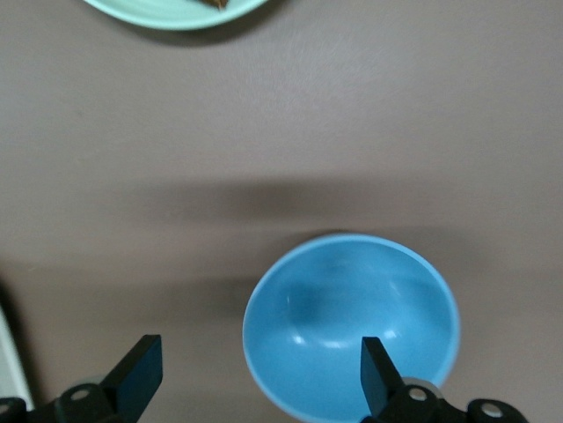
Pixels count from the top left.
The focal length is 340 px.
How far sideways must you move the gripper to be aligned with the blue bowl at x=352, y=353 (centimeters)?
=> right: 6.2 cm
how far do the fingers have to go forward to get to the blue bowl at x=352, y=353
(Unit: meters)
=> 0.091 m
